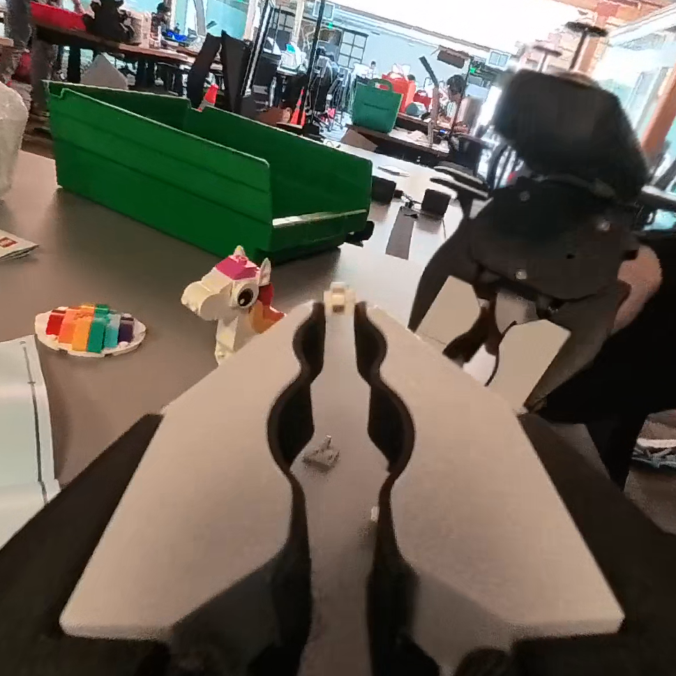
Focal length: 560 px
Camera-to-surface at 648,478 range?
1.98 m
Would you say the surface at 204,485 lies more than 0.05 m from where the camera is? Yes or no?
yes
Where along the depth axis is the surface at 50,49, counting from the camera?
4.56 m
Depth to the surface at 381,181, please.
1.61 m
